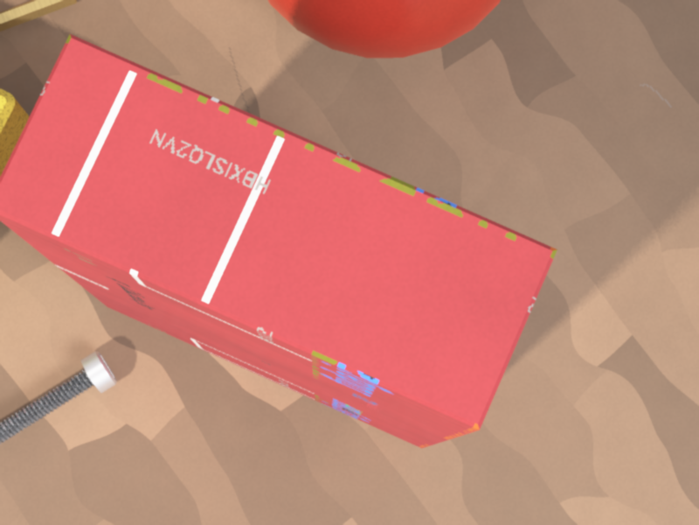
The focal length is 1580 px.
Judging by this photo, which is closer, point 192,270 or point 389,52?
point 192,270

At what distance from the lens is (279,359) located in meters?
0.352

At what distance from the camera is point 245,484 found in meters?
0.464

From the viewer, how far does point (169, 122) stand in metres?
0.301

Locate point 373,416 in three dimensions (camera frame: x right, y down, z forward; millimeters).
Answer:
(6, 40, 413)

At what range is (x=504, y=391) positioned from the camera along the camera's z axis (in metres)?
0.469

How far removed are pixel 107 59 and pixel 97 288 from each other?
0.105 m

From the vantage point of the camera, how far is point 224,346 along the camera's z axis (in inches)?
15.74

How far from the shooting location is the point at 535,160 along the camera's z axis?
18.83 inches

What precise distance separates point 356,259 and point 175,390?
181mm

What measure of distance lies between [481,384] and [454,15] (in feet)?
0.535

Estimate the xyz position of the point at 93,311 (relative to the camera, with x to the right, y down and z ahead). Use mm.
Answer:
(-76, 14, 470)

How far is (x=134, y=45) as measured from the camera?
0.481m

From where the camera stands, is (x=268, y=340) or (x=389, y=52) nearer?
(x=268, y=340)

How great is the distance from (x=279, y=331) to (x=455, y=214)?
0.040 metres

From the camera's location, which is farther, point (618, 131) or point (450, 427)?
point (618, 131)

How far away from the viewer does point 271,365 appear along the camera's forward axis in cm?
38.9
